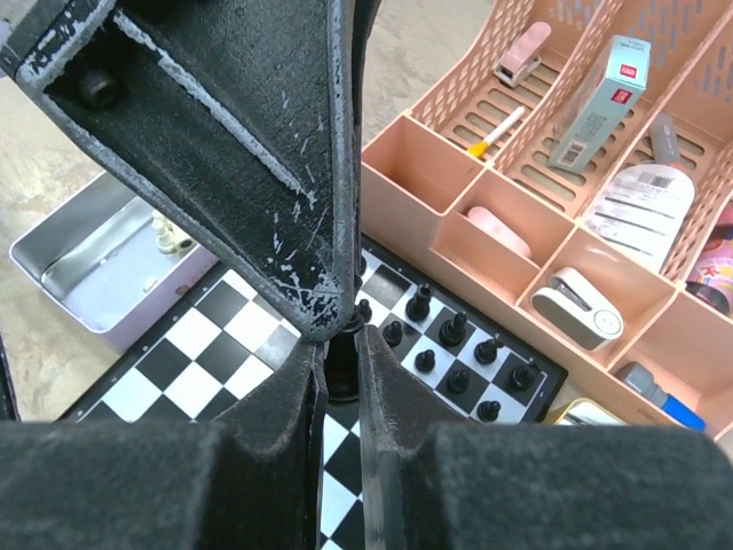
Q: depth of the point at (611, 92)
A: It's about 41.4 centimetres away.
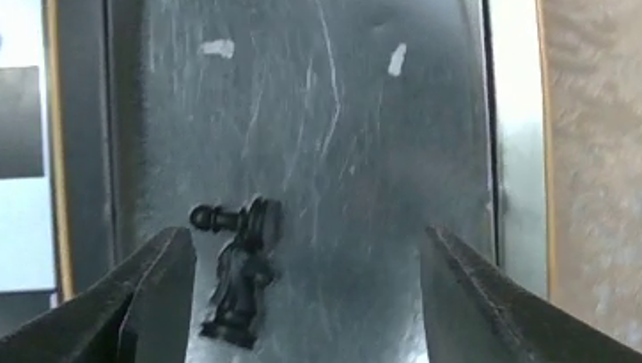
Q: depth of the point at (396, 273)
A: It's about 23.3 centimetres away.
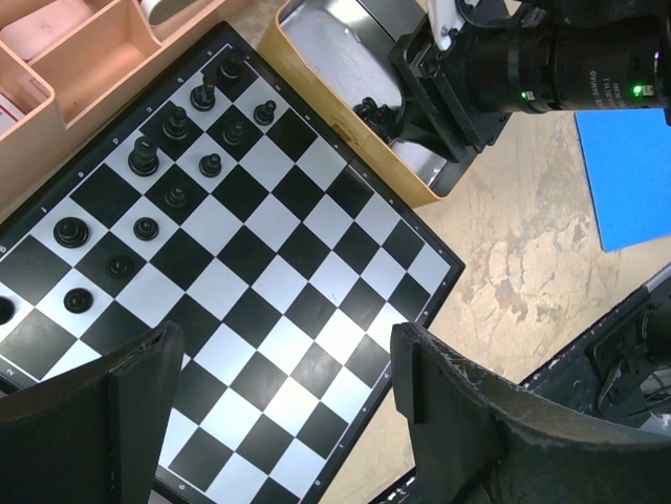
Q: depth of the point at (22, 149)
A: It's about 22.6 centimetres away.
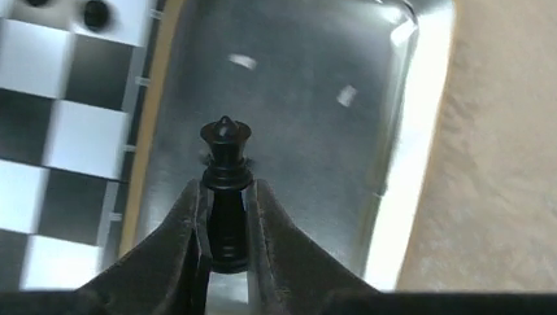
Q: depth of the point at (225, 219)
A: It's about 13.5 centimetres away.
